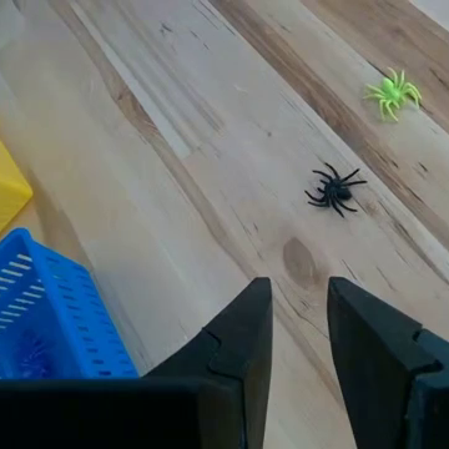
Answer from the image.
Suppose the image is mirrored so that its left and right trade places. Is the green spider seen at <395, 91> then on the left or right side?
left
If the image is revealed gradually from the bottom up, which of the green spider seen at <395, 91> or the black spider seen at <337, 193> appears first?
the black spider
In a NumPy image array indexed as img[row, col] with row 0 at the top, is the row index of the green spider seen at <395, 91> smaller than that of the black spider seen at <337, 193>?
yes
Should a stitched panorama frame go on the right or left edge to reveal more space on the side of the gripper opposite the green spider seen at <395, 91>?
left
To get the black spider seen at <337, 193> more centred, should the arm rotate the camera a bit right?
yes
